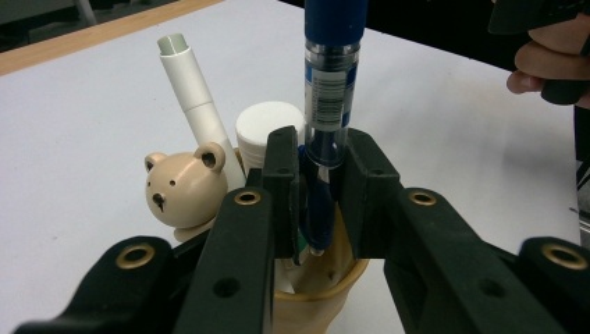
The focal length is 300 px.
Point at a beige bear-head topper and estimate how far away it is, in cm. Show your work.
Pixel: (187, 181)
Edges: (146, 201), (227, 185)
Size in pixels = sqrt((227 - 146)**2 + (201 - 185)**2) = 83 px
True size ~ 2.6 cm
Distance = focal length * true size / size in pixels = 300 * 2.6 / 83 = 9.4 cm
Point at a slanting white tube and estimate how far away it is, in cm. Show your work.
Pixel: (177, 56)
Edges: (187, 118), (215, 106)
Size in pixels = sqrt((215 - 187)**2 + (118 - 106)**2) = 30 px
True size ~ 1.2 cm
Distance = focal length * true size / size in pixels = 300 * 1.2 / 30 = 12.0 cm
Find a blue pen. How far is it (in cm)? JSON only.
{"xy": [341, 50], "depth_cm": 5.5}
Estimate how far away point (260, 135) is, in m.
0.099
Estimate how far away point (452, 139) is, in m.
0.277
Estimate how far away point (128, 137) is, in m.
0.253
